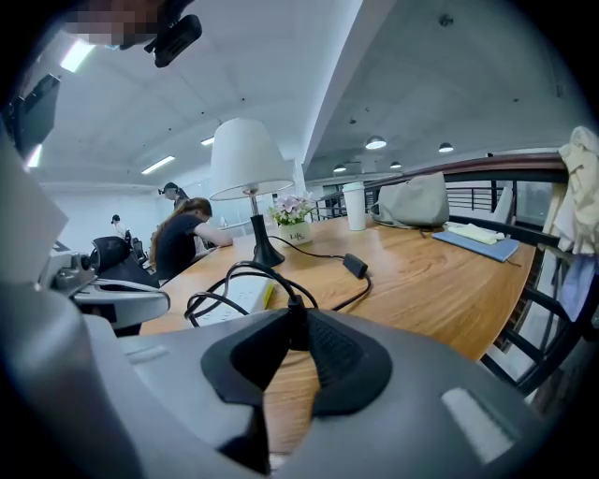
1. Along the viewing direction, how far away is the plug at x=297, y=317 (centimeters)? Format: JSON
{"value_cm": 10.2}
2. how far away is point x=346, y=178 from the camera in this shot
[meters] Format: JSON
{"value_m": 5.674}
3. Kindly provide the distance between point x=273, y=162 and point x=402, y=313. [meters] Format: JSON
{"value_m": 0.332}
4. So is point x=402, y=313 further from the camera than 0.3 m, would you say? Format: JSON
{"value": false}
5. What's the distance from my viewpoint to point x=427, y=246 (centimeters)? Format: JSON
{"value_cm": 27.9}
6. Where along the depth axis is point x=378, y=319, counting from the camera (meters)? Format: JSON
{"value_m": 0.139}
